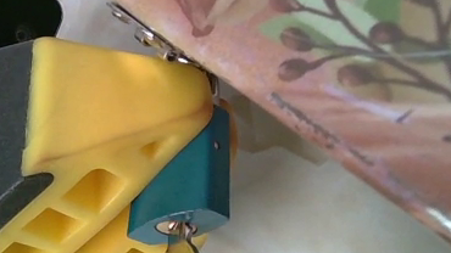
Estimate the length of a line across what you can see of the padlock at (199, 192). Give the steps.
Real size: about 1.6 cm
Edge pixels: (167, 165), (228, 217)
Size in the image = sqrt((228 - 167)^2 + (217 - 165)^2) = 80 px
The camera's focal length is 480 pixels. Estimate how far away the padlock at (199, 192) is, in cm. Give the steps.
Depth = focal length * real size / size in the image = 480 * 1.6 / 80 = 9.6 cm
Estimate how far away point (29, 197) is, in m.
0.089
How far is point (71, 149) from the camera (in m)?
0.088
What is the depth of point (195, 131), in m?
0.097
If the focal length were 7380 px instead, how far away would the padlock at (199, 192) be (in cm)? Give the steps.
Depth = focal length * real size / size in the image = 7380 * 1.6 / 80 = 147.6 cm
